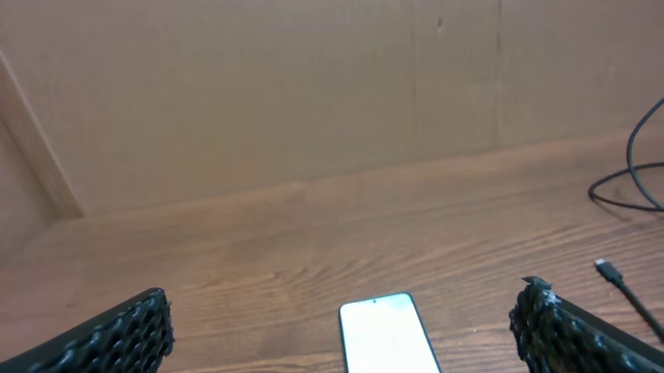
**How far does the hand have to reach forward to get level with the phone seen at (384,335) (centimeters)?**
Estimated 14.5 centimeters.

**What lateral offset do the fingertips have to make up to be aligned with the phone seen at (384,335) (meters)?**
It comes to 0.047 meters to the right.

